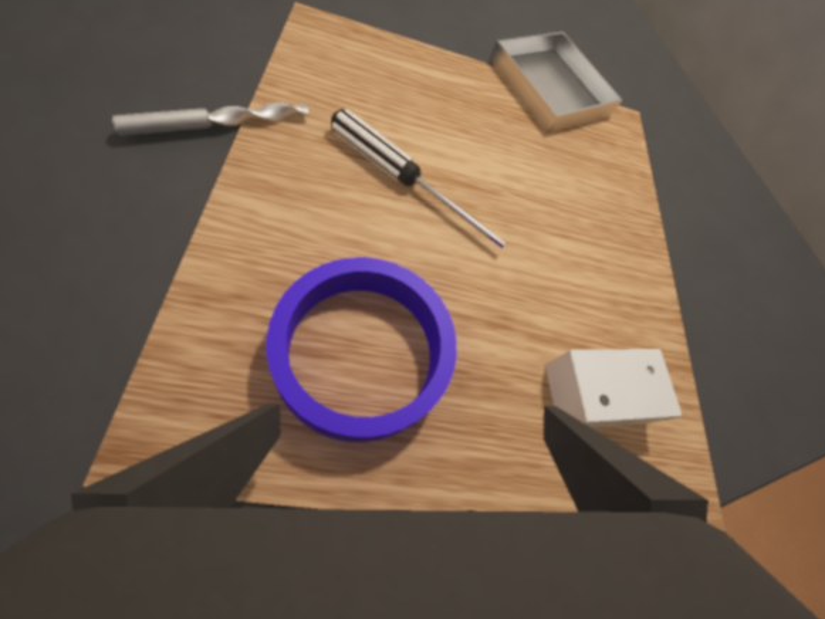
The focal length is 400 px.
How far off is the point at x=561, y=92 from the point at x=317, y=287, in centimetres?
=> 30.0 cm
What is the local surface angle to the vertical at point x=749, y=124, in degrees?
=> 0 deg
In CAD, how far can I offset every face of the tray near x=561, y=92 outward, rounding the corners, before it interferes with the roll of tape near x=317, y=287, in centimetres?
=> 20.1 cm
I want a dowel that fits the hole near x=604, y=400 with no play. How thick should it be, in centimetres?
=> 0.7 cm
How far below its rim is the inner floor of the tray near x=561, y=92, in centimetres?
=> 1.6 cm
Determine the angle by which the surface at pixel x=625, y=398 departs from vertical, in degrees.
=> 90 deg
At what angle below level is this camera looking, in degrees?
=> 63 deg
